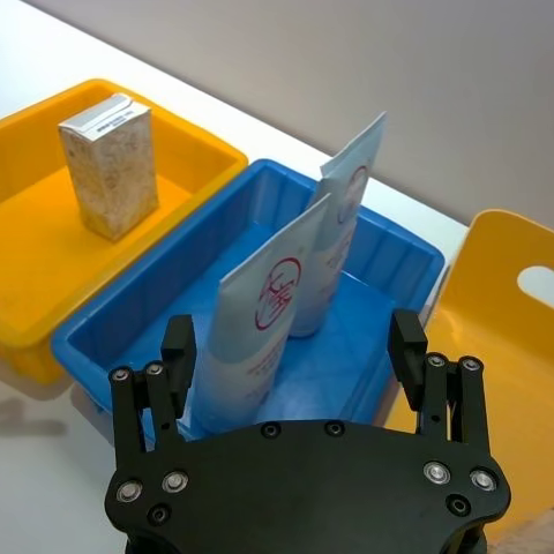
> Camera distance of the marbled pack? No need to be exact.
Close to 34 centimeters.
> Length of the marbled pack? No need to be exact.
It's 11 centimeters long.
> Give your best guess for how wide the marbled pack is. No need to be exact.
It's about 7 centimeters across.
